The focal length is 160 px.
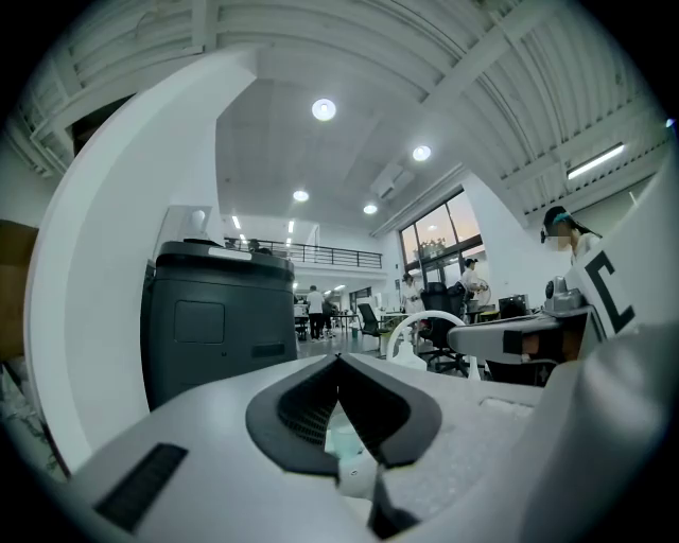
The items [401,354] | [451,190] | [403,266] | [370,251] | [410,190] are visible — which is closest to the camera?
[401,354]

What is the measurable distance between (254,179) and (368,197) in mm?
3913

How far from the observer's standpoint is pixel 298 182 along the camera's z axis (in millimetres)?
4687

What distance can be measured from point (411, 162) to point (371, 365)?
542.3cm

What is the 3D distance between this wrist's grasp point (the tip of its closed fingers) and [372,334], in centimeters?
279.1

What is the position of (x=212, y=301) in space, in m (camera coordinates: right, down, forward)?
(-0.392, 0.090, 0.416)

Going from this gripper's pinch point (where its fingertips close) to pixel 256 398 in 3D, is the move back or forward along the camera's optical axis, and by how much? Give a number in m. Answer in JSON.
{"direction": "back", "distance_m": 0.061}

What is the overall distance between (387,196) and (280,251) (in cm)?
439.4

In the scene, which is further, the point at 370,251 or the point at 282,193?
the point at 370,251

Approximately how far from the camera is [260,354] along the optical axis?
465 mm

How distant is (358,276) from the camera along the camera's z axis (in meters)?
6.423

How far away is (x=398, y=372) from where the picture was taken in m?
0.072

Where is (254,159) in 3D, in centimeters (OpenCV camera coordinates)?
(-249.1, -330.0, 376.7)

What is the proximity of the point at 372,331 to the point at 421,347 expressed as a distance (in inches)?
35.89

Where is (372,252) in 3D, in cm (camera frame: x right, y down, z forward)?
(142.9, -85.4, 679.2)

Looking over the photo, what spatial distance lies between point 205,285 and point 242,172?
5.489 m

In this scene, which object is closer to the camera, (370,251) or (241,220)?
(241,220)

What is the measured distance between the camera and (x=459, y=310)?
6.116 ft

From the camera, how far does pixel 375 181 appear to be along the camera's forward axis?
15.422 ft

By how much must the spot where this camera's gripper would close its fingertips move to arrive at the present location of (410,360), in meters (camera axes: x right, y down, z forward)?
(0.169, 0.167, 0.246)

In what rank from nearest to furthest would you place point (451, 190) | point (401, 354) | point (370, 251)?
point (401, 354)
point (451, 190)
point (370, 251)

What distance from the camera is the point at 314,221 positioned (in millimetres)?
6331

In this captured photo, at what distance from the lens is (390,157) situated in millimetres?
3854

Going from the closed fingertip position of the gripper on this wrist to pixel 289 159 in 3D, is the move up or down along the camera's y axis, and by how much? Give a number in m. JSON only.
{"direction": "up", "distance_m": 3.300}

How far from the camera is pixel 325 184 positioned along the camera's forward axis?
4.790m

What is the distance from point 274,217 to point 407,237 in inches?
211.96
